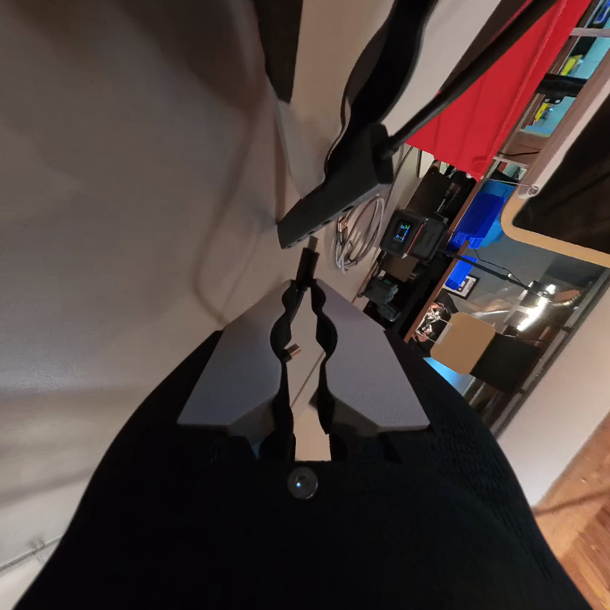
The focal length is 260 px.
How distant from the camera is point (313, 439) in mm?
4151

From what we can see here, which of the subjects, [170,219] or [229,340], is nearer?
[229,340]

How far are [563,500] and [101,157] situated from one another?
4632 mm

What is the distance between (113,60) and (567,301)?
4.500m

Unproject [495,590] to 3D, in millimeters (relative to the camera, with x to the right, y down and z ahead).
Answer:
(28, 42, 38)

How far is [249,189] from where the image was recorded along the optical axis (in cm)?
15.8

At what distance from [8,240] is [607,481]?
466.1 centimetres

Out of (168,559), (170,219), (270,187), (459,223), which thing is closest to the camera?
(168,559)

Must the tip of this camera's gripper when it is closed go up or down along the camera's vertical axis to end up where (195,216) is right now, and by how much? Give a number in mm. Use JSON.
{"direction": "up", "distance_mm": 35}

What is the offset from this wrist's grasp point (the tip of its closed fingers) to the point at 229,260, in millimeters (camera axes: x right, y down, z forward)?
(-52, -17, 22)

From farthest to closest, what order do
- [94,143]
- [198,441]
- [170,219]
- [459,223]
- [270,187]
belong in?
[459,223], [270,187], [170,219], [94,143], [198,441]

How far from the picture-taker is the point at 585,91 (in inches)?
12.42

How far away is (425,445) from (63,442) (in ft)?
0.611

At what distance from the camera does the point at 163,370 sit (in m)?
0.177

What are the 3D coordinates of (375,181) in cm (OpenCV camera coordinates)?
(2.5, -4.3, 8.9)

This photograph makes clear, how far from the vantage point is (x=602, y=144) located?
334 mm

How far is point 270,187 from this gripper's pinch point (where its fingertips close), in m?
0.072

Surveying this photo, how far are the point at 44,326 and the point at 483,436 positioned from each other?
6.25 inches

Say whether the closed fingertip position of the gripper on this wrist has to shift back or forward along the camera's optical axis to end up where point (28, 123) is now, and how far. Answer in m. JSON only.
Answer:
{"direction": "back", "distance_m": 0.077}

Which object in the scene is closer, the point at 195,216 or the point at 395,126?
the point at 395,126

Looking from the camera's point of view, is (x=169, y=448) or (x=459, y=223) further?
(x=459, y=223)

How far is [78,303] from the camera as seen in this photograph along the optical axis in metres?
0.112

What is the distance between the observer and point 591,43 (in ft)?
8.435

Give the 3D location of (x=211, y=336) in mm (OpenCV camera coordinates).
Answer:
(-34, 12, 94)

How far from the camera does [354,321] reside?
10.2 centimetres

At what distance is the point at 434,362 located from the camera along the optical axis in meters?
3.348

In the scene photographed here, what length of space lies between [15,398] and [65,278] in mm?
59
